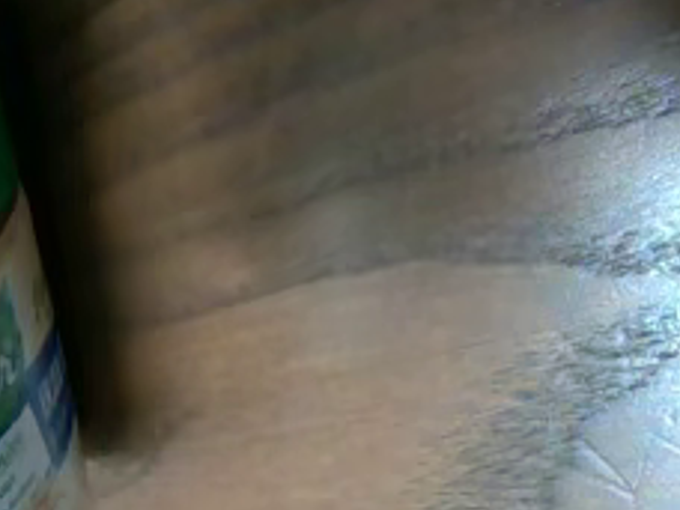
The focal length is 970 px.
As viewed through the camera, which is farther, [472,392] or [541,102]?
[472,392]

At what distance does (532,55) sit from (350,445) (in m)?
0.060

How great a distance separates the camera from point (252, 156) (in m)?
0.114

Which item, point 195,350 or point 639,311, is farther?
point 195,350

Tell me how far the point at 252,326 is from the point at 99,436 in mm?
42

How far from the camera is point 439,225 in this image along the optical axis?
0.342 ft

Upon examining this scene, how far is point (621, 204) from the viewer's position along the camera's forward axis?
91 millimetres

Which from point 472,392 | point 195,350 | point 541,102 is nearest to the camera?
point 541,102

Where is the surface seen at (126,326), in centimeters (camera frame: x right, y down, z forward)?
(-2.8, 1.0, 14.0)

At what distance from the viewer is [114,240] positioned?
0.133m

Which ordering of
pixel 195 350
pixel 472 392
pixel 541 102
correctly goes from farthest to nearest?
1. pixel 195 350
2. pixel 472 392
3. pixel 541 102

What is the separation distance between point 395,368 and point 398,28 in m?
0.042

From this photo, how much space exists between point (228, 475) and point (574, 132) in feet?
0.257

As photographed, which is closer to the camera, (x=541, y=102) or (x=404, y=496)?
(x=541, y=102)

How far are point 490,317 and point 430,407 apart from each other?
0.67 inches

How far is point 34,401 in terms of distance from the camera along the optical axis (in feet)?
0.382

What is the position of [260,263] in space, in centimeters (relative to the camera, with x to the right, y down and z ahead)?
(-0.9, 0.1, 12.1)

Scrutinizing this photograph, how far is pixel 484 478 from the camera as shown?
4.63 inches

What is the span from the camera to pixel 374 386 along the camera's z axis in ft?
0.395

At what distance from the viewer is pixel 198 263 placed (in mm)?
127

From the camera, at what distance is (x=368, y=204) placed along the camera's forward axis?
0.355 ft

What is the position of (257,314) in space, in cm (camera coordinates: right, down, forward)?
(-0.9, 0.7, 12.5)
